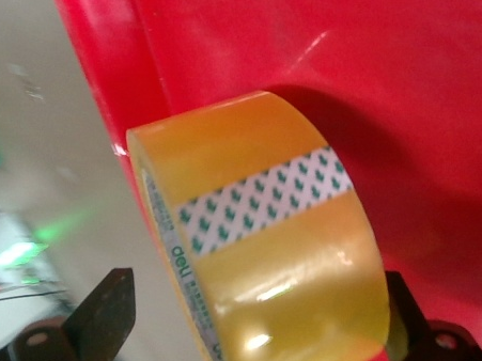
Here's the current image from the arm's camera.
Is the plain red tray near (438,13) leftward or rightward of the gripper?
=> Right.
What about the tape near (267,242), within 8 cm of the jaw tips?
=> Yes.
